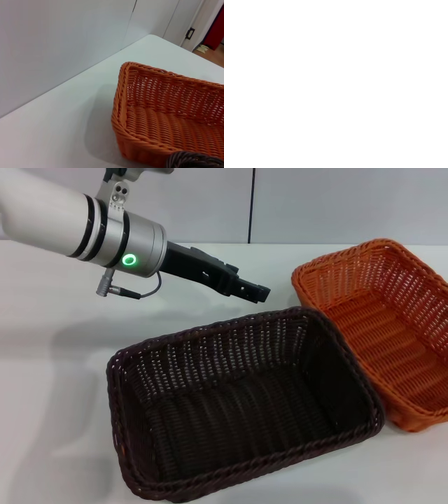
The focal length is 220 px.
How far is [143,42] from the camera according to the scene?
0.752m

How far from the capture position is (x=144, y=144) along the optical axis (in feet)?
0.953

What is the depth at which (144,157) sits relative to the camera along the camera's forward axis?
32.4 centimetres

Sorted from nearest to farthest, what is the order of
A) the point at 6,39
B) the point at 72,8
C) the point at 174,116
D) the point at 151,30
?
the point at 6,39
the point at 72,8
the point at 174,116
the point at 151,30

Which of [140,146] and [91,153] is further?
[91,153]

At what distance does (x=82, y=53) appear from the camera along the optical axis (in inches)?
18.60

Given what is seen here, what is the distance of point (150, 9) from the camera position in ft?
2.213

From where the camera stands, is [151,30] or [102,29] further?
[151,30]

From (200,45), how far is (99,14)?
121.37 inches

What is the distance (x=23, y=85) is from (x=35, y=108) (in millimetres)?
61

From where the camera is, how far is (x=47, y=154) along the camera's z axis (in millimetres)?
345

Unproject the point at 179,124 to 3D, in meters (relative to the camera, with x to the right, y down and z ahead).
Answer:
(0.136, 0.082, 0.446)

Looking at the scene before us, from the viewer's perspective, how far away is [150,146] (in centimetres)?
29.1

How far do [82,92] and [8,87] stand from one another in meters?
0.168

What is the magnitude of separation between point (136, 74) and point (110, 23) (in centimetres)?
14.5

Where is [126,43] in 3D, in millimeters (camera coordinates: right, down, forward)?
(42, -121, 655)

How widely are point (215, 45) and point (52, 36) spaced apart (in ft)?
10.259

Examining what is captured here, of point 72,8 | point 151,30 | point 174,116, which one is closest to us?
point 72,8

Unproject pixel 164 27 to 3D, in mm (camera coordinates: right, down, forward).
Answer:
(219, -235, 920)

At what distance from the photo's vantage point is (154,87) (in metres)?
0.451

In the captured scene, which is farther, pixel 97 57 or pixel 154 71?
pixel 97 57

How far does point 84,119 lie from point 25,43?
0.179m

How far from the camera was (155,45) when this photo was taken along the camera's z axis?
75.8cm
